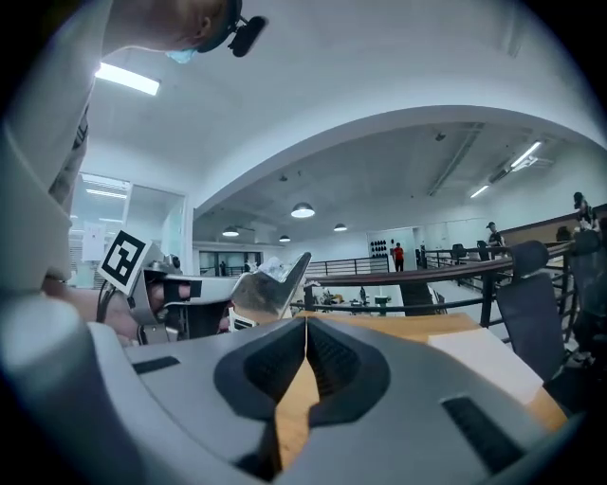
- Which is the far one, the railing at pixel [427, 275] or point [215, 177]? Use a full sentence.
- In terms of distance to the camera, between the railing at pixel [427, 275] and point [215, 177] the larger belongs to point [215, 177].
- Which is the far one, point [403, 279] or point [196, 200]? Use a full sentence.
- In terms of distance to the camera, between point [403, 279] and point [196, 200] the larger belongs to point [196, 200].
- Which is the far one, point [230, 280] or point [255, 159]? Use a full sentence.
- In terms of distance to the camera, between point [230, 280] and point [255, 159] the larger belongs to point [255, 159].
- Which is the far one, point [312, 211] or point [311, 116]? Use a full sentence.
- In terms of distance to the camera, between point [312, 211] and point [311, 116] the larger belongs to point [312, 211].
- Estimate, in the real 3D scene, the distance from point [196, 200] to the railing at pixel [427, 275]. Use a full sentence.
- The actual distance between point [196, 200] and the railing at pixel [427, 275] is close to 303.0 cm.
